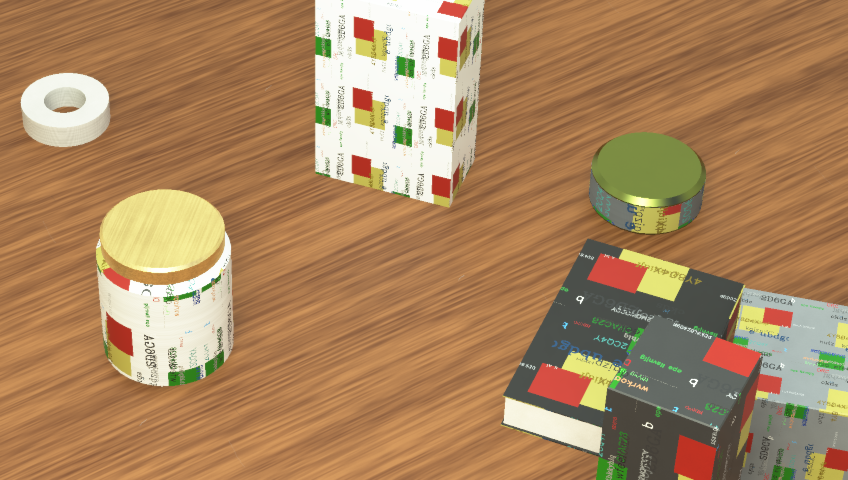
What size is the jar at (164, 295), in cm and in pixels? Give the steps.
Physical size ≈ 13.2 cm
Endpoints: (160, 190), (169, 385)
Size in pixels = √((169 − 160)² + (385 − 190)²) = 195 px
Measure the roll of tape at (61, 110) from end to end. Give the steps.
Physical size ≈ 6.6 cm
Endpoints: (22, 110), (109, 110)
Size in pixels = 109 − 22 = 87 px
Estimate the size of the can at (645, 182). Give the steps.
Physical size ≈ 8.3 cm
Endpoints: (590, 176), (703, 190)
Size in pixels = √((703 − 590)² + (190 − 176)²) = 114 px
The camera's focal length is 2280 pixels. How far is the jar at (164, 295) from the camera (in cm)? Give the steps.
Depth = focal length × physical size ÷ size in pixels = 2280 × 13.2 ÷ 195 = 154.3 cm
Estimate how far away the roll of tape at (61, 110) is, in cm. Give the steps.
Depth = focal length × physical size ÷ size in pixels = 2280 × 6.6 ÷ 87 = 173.0 cm
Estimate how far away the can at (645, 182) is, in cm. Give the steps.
Depth = focal length × physical size ÷ size in pixels = 2280 × 8.3 ÷ 114 = 166.0 cm
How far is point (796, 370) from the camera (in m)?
1.468
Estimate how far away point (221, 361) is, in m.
1.554
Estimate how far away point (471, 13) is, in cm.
160.9
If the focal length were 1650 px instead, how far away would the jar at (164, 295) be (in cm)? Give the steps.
Depth = focal length × physical size ÷ size in pixels = 1650 × 13.2 ÷ 195 = 111.7 cm
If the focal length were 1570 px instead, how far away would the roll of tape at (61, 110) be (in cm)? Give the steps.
Depth = focal length × physical size ÷ size in pixels = 1570 × 6.6 ÷ 87 = 119.1 cm
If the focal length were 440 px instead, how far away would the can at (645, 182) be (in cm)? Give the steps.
Depth = focal length × physical size ÷ size in pixels = 440 × 8.3 ÷ 114 = 32.0 cm
